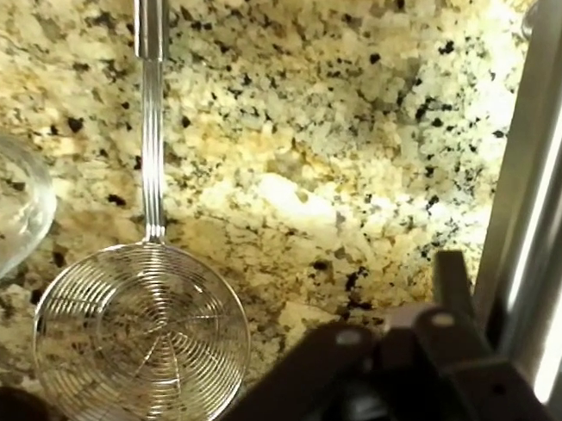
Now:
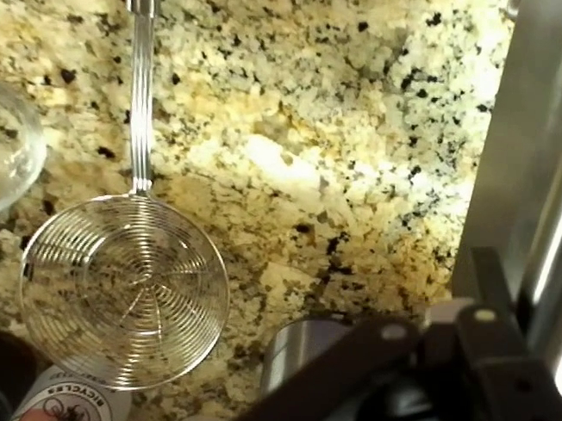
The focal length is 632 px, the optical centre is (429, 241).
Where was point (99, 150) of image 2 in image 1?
[109, 197]
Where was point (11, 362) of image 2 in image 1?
[25, 420]
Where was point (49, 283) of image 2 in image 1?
[62, 337]
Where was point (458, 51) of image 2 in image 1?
[472, 78]
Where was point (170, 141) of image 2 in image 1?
[181, 185]
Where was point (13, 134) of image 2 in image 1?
[20, 187]
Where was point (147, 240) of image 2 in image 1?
[161, 287]
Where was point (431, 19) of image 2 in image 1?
[443, 47]
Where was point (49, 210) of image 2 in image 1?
[60, 262]
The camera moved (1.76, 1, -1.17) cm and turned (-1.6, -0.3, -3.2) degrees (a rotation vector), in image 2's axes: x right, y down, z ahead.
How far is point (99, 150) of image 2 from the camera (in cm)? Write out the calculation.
In image 1: (109, 197)
Lens distortion: small
With the camera's turn undone = (109, 197) rotated by (1.6, 0.3, 3.2) degrees = (116, 162)
Shift in x = 116 - 99 = 17 px
Pixels from centre = 116 - 429 = -313 px
Depth = (focal length * move right - pixels from centre * move ahead) / shift = (632 * 1.76 - (-313) * (-1.17)) / 17 = (1112.32 - 366.21) / 17 = 746.11 / 17 = 43.9 cm
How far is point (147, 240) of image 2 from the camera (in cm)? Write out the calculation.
In image 1: (161, 287)
Lens distortion: small
With the camera's turn undone = (161, 287) rotated by (1.6, 0.3, 3.2) degrees = (164, 254)
Shift in x = 164 - 147 = 17 px
Pixels from centre = 164 - 429 = -265 px
Depth = (focal length * move right - pixels from centre * move ahead) / shift = (632 * 1.76 - (-265) * (-1.17)) / 17 = (1112.32 - 310.05) / 17 = 802.27 / 17 = 47.2 cm
